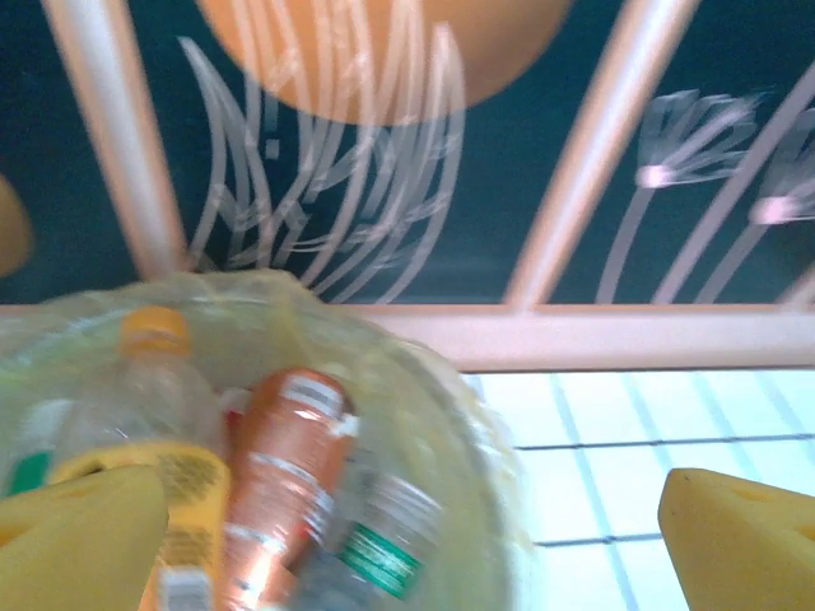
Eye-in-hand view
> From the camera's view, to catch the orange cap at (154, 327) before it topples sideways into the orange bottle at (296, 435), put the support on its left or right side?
right
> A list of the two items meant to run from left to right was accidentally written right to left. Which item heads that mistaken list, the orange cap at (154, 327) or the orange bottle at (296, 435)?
the orange bottle
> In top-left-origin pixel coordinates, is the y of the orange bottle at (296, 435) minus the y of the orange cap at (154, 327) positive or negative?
positive
